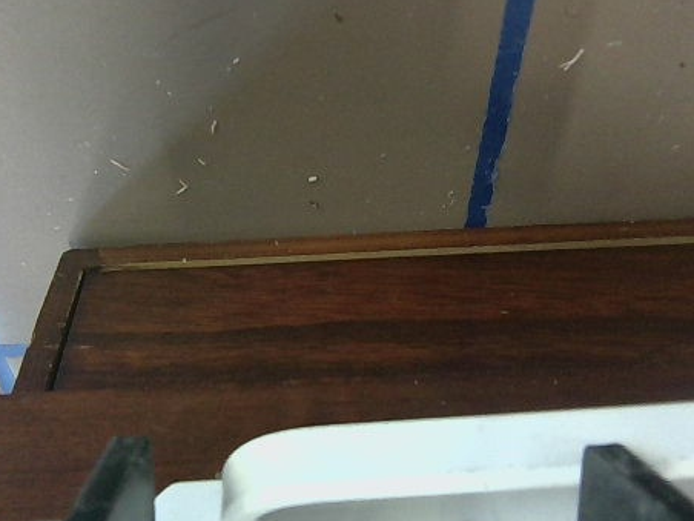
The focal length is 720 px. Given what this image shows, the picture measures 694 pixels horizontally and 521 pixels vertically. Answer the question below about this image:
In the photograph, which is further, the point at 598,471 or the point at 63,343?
the point at 63,343

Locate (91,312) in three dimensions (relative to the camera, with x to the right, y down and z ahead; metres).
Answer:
(-0.104, 0.021, 0.286)

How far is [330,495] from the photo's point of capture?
0.516 feet

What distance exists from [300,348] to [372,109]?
9.5 centimetres

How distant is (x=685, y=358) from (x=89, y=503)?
0.22 metres

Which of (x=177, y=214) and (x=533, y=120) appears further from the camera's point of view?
(x=177, y=214)

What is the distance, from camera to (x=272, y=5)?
24.4cm

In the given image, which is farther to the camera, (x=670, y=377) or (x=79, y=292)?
(x=79, y=292)

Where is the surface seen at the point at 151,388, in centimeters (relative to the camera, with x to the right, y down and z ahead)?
(-7.1, 4.6, 25.6)

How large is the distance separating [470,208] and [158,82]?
138 millimetres

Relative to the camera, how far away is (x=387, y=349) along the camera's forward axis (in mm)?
271

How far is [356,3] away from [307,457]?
6.15 inches

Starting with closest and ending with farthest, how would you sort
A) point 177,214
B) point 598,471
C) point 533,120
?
1. point 598,471
2. point 533,120
3. point 177,214

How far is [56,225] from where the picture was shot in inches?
12.04

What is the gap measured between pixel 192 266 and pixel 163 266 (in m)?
0.01

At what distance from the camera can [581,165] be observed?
297 mm

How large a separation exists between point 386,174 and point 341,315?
0.201 feet

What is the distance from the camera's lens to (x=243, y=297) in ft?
0.95

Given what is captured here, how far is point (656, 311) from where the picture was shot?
0.928ft

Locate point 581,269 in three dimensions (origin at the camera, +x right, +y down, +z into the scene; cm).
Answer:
(9.6, 0.4, 30.0)

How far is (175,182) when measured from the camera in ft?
0.96

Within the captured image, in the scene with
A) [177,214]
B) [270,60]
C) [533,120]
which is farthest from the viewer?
[177,214]

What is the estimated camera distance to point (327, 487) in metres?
0.16
